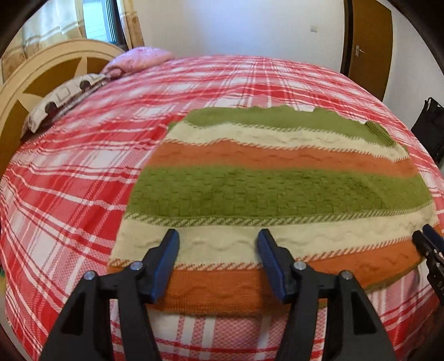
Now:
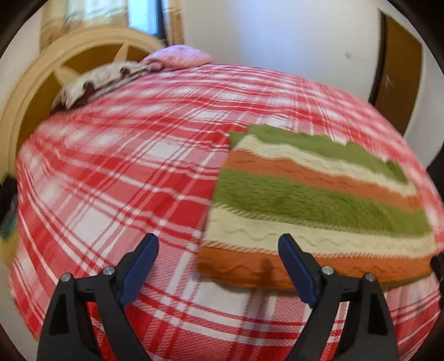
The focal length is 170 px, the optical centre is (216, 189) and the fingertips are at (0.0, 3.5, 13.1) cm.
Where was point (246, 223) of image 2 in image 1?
[163, 232]
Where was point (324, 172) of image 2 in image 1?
[279, 147]
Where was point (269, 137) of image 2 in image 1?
[206, 119]
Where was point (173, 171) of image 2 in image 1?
[108, 180]
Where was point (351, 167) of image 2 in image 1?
[317, 135]
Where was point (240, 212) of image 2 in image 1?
[157, 220]
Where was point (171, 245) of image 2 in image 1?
[98, 262]
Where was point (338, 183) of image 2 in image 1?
[299, 157]
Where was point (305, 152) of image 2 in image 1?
[253, 127]
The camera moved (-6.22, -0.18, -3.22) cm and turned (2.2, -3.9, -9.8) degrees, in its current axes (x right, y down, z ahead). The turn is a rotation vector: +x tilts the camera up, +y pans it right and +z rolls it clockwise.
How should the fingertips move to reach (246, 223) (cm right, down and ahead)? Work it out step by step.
Same point in image 1: (163, 232)
Lens distortion: small
With the camera's turn undone = (163, 232) rotated by (-2.2, 3.9, 9.8) degrees = (168, 229)
Disparity in x = 168 - 246 = -78 px
Pixels from centre = 168 - 216 = -48 px
Depth = (focal length * move right - pixels from centre * move ahead) / disparity = (170 * (-6.22) - (-48) * (-3.22)) / (-78) = (-1057.4 - 154.56) / (-78) = -1211.96 / (-78) = 15.5 cm
Right of the camera = (x - centre x) * depth / focal length = (246 - 216) * 15.5 / 170 = 2.7 cm
Down from the camera = (y - centre y) * depth / focal length = (223 - 189) * 15.5 / 170 = 3.1 cm
From the fingertips = (right, down, depth) - fingertips = (2.7, 3.1, 15.5) - (0.0, 3.5, 13.1) = (2.7, -0.4, 2.4) cm
Would the fingertips close on that exact spot? no
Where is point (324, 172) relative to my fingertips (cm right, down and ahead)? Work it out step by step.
Same point in image 1: (279, 147)
Lens distortion: too large to triangulate
Depth ~ 19.3 cm
Right of the camera ~ 14.4 cm
Down from the camera ~ -2.3 cm
From the fingertips = (right, down, depth) - fingertips = (14.4, -2.3, 19.3) - (0.0, 3.5, 13.1) = (14.4, -5.8, 6.2) cm
Would the fingertips close on that exact spot? no
